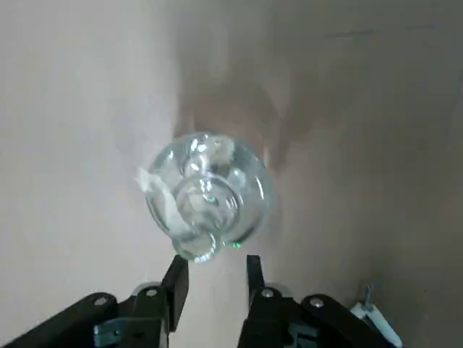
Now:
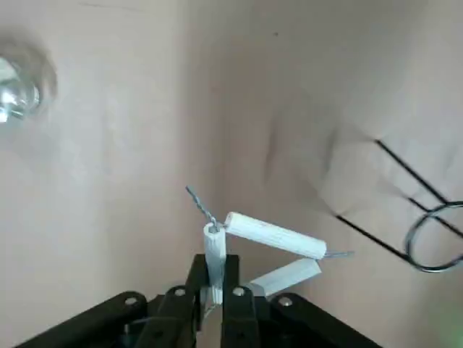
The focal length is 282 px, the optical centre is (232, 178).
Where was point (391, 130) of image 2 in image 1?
out of view
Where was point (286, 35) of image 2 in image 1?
out of view
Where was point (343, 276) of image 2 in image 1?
out of view
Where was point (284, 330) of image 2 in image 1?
on the gripper
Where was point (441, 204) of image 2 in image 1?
out of view
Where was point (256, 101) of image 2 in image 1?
out of view
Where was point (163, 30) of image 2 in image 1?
out of view
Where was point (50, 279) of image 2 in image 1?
out of view
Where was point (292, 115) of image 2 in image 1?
out of view
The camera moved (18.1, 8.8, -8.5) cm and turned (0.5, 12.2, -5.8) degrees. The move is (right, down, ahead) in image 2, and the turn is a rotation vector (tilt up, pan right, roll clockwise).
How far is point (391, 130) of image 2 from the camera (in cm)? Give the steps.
Match in image 1: out of view, so can't triangulate
Depth by eye ≈ 35.7 cm
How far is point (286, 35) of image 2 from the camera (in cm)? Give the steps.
Match in image 1: out of view, so can't triangulate
Depth by eye ≈ 30.0 cm
